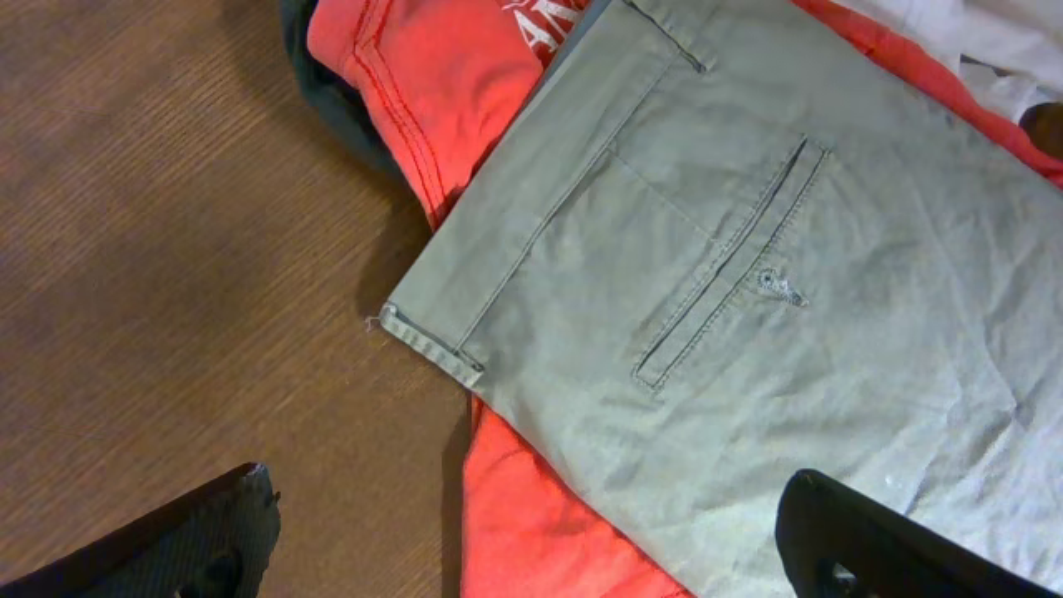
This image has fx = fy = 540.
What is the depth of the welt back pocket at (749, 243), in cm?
24.8
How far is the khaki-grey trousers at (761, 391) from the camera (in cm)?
25.5
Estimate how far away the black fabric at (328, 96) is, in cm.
21.9
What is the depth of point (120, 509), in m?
0.230
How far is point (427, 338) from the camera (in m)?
0.234
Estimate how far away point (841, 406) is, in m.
0.241
